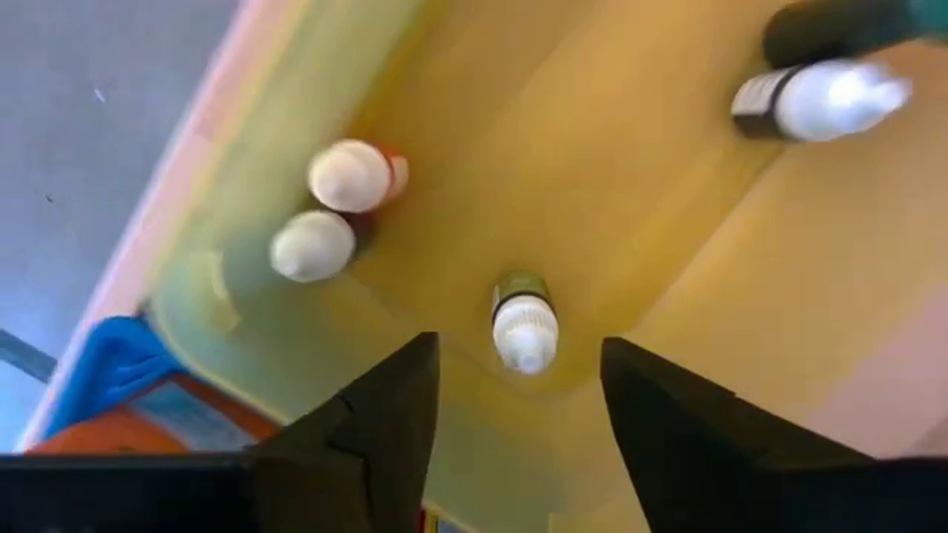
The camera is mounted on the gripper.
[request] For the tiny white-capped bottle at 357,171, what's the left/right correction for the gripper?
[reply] left 38 mm
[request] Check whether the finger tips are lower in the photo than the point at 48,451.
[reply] no
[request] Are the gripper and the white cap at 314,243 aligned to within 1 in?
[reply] no
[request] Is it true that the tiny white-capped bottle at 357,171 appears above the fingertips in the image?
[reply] yes
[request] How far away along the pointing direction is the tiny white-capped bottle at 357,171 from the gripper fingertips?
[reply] ~17 mm
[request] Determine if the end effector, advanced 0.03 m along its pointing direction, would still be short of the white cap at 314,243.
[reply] no
